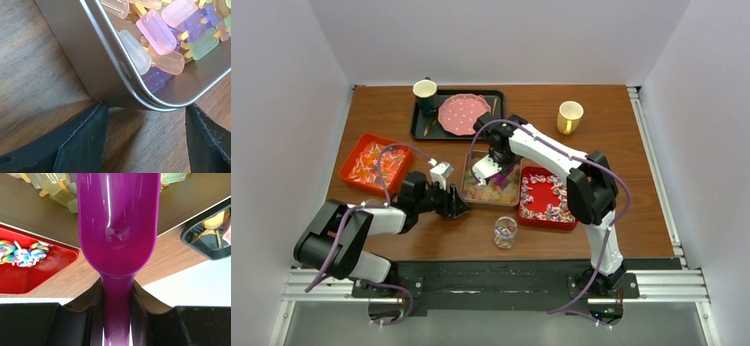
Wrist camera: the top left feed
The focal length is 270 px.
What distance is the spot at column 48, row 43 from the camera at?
About 15 cm from the camera.
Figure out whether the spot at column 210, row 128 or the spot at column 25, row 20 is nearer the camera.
That would be the spot at column 210, row 128.
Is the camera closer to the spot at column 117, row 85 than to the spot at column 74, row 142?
No.
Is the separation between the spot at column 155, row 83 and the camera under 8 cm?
No.
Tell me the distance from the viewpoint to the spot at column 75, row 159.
It's 10 cm away.
